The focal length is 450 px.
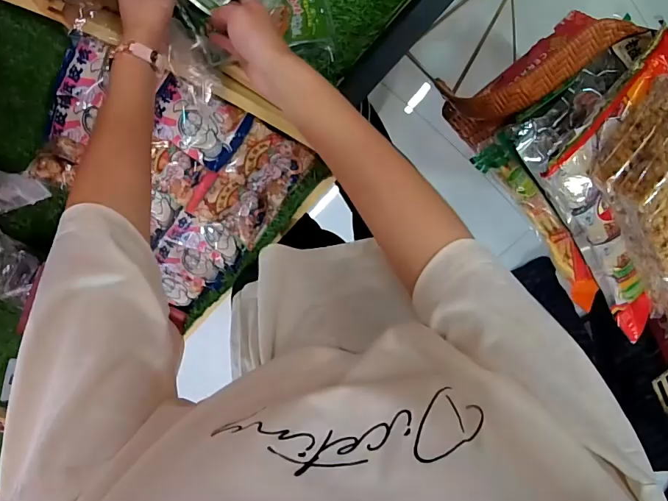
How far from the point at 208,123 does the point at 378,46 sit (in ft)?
0.764

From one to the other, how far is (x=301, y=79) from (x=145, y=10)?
17.3cm

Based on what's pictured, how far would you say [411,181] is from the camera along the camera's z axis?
1.095 feet

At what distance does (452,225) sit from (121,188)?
0.250 m

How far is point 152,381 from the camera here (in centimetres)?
28.0

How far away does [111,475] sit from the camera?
193 mm

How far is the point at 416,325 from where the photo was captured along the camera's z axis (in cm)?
32.5

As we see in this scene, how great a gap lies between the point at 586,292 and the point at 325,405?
780mm

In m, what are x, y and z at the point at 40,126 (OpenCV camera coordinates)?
(-0.401, -0.189, 0.523)

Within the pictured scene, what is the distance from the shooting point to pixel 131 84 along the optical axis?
13.22 inches

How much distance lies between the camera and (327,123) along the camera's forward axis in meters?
0.354

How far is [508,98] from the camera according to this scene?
607mm

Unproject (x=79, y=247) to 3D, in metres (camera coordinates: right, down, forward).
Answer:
(-0.165, -0.004, 0.262)

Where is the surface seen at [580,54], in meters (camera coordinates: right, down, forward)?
(0.369, -0.280, 0.534)

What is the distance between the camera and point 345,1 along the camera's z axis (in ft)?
1.799

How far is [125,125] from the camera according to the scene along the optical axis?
326 mm
